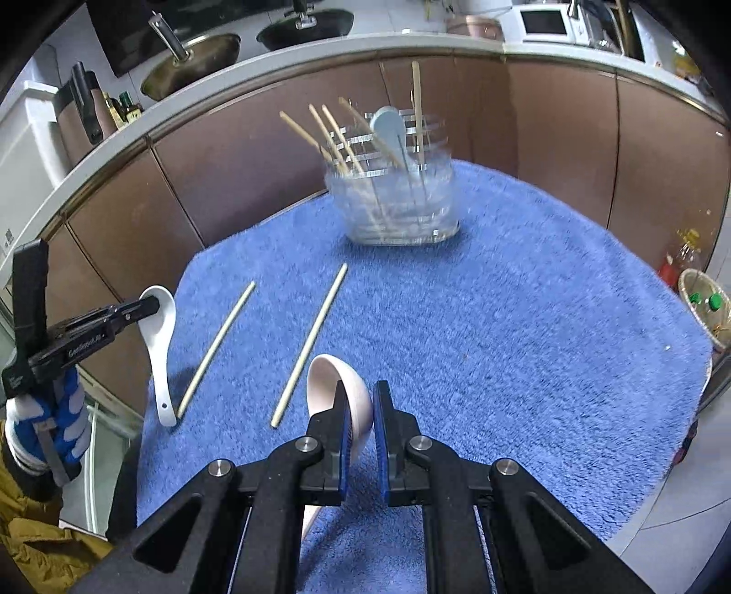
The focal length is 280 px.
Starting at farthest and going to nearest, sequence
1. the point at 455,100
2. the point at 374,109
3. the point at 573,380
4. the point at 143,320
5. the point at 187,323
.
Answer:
the point at 455,100, the point at 374,109, the point at 187,323, the point at 143,320, the point at 573,380

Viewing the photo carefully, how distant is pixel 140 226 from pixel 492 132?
1120mm

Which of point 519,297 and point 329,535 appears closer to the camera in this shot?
point 329,535

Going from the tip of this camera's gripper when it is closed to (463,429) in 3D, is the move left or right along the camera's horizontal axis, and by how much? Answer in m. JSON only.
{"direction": "right", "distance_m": 0.066}

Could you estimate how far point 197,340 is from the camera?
0.302 meters

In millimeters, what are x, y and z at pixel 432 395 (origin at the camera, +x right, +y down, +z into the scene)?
(50, 55, 190)

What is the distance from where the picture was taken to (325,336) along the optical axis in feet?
0.834

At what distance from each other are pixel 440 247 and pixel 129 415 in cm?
99.6

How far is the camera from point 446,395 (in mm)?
186

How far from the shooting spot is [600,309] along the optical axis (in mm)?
188

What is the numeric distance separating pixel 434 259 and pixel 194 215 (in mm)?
512

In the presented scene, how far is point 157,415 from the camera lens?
0.772 ft

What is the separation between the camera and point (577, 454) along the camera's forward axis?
12.5 cm

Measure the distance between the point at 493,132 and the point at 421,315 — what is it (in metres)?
0.964

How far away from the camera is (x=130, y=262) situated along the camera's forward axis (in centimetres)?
46.3

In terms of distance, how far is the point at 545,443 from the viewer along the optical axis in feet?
0.459

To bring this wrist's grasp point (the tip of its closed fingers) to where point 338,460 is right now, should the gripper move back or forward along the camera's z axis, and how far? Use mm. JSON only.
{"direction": "back", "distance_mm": 59}

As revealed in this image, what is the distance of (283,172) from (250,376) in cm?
49.9

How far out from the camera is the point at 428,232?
28.8 cm

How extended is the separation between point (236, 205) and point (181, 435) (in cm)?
50.0

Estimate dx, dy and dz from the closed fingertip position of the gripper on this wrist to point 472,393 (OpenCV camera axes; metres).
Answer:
(0.077, 0.016, 0.053)

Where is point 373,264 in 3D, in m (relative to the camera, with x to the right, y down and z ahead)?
(0.013, -0.059, 0.310)

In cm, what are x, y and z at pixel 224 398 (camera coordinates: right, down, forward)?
(-12.7, 7.5, 23.2)

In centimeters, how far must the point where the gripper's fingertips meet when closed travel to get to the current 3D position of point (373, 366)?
9.2

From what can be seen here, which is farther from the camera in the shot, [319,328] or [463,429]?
[319,328]

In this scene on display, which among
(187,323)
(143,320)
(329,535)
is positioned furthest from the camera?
(187,323)

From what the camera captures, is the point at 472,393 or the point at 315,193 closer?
the point at 472,393
